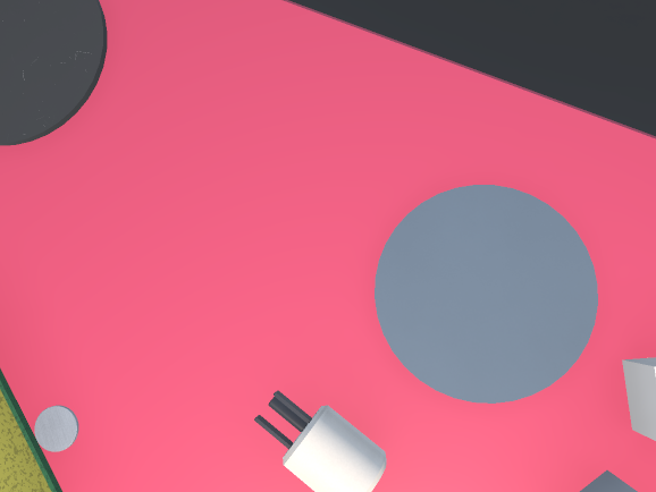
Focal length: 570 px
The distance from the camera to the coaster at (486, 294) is 25 cm.
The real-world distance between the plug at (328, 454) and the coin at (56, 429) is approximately 13 cm.
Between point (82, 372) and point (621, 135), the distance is 27 cm.
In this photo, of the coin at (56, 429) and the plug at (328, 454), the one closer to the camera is the plug.
